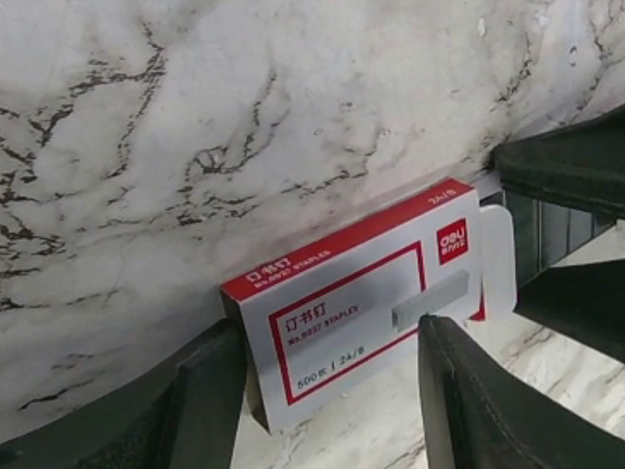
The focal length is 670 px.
how far away is point <564, 223> from the camera in this shot
Report lengths in millimetres. Just the number.

204

need distance point <346, 33> to the small white cardboard staple box @ <357, 308>
Report lengths in millimetres. Just the number.

61

The small white cardboard staple box @ <357, 308> vs the marble-pattern tabletop @ <67, 84>: how much deeper into the scene is the first? Report lengths in millimetres. Just the number.

42

what is distance of point <583, 307> to the camera
Report lengths in millimetres. Just the number.

186

From the camera, how far is point <52, 108>? Report lengths in millimetres. Just the number.

114

